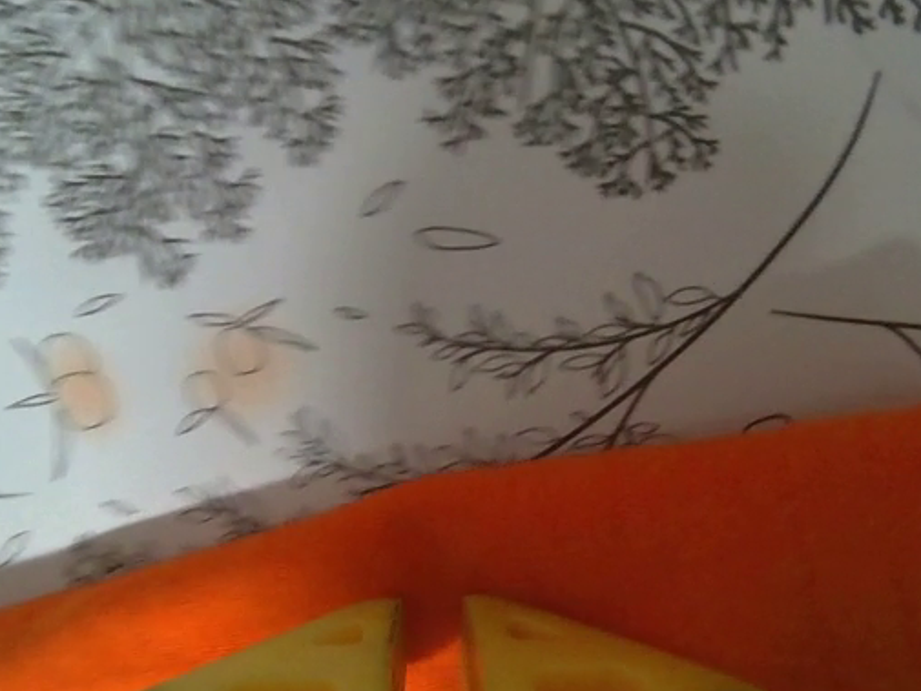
As shown by the wrist cam, the gripper reaches the bright orange soft-fabric t-shirt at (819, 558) in aim by moving up.
The bright orange soft-fabric t-shirt lies to the gripper's right.
